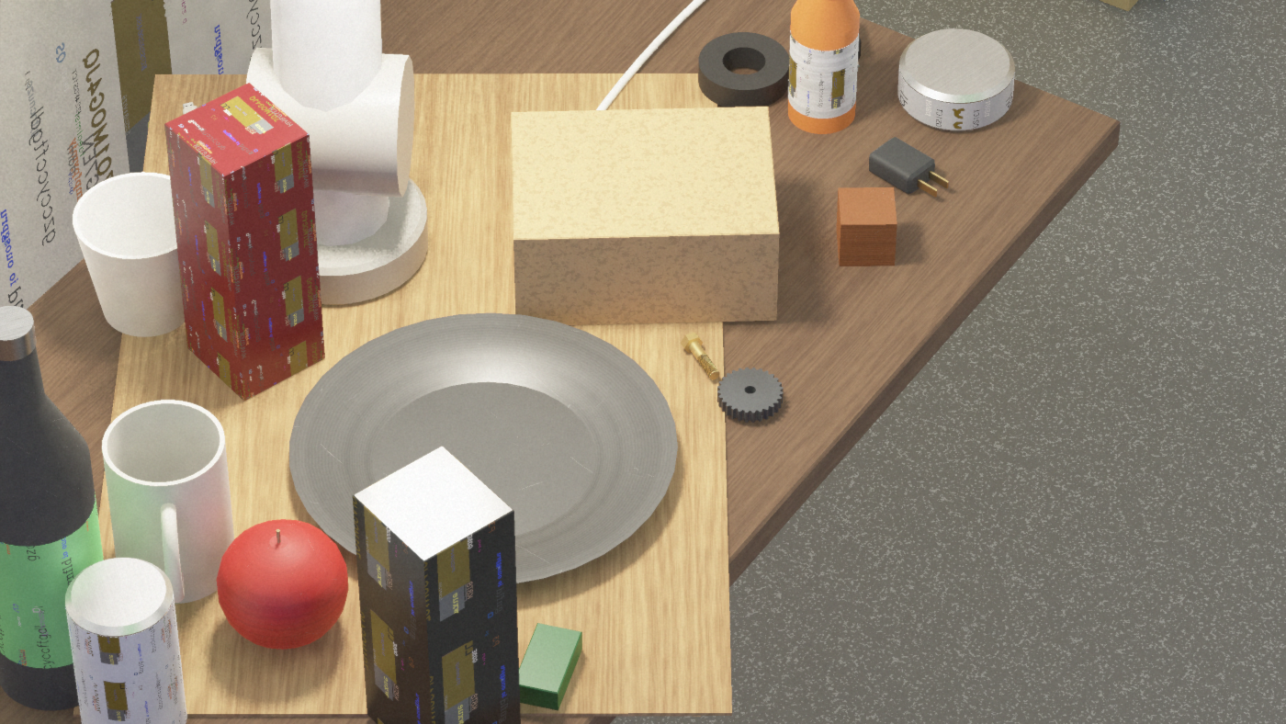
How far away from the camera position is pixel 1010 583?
3.629m

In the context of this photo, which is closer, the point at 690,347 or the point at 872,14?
the point at 690,347

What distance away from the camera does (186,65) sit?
3.393 meters

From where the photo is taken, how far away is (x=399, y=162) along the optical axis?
9.396 ft

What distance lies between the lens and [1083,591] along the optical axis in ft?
11.885

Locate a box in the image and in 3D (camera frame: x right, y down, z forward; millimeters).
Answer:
(246,240), at (-263, -81, 2769)

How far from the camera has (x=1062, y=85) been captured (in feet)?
13.515

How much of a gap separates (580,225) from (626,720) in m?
0.758

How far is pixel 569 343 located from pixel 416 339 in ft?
0.347

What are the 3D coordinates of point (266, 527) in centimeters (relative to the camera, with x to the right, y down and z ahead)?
(-24.0, 10.6, 266.7)

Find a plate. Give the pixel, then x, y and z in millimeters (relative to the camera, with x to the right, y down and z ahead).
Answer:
(503, 422), at (-95, 41, 2840)

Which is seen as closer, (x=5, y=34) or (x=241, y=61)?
(x=5, y=34)

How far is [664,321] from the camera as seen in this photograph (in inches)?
114.77

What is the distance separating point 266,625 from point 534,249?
0.365 meters

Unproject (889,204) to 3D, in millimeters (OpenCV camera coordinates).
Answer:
(174, -111, 2953)

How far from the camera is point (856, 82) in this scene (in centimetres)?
306.2

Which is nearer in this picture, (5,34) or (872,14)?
(5,34)

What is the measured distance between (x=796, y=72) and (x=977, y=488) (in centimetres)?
76.9

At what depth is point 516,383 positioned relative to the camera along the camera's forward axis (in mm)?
2867
